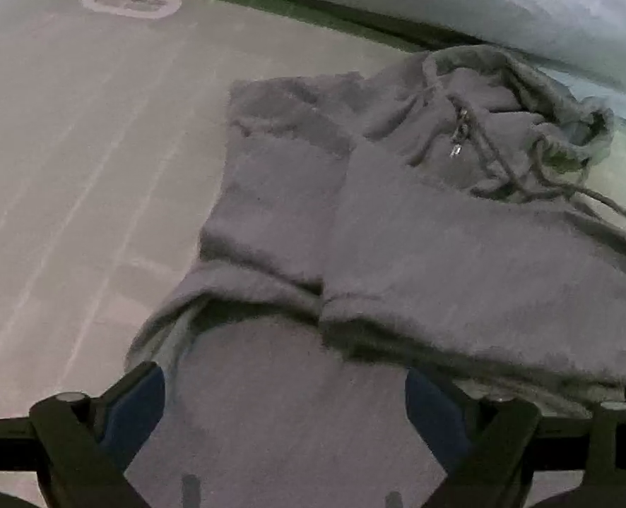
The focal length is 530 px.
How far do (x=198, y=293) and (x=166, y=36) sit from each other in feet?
0.921

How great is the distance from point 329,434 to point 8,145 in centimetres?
27.3

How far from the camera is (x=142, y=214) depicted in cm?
29.7

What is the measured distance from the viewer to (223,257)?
0.875ft

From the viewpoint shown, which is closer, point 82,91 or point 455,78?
point 82,91

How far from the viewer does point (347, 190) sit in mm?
318

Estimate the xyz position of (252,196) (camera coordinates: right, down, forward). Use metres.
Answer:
(-0.034, -0.032, 0.294)

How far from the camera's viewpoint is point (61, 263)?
0.263 metres

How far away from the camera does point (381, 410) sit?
9.64 inches

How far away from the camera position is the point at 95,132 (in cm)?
33.1

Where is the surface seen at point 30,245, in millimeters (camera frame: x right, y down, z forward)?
(-157, -5, 265)

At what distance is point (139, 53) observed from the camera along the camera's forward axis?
397 millimetres

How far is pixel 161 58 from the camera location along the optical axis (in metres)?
0.397

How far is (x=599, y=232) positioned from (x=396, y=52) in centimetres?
26.3

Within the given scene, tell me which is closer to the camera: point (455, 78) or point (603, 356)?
point (603, 356)

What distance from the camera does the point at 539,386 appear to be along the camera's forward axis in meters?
0.259

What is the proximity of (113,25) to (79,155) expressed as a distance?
6.82 inches

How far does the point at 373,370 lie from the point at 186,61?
29.2 centimetres

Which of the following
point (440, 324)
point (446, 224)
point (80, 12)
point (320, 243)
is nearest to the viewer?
point (440, 324)

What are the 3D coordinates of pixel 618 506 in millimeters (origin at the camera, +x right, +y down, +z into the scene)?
(43, 35, 59)

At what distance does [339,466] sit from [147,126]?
10.02 inches

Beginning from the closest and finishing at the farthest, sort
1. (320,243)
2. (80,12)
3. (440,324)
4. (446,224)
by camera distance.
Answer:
(440,324)
(320,243)
(446,224)
(80,12)

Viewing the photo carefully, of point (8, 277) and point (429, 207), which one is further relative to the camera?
point (429, 207)
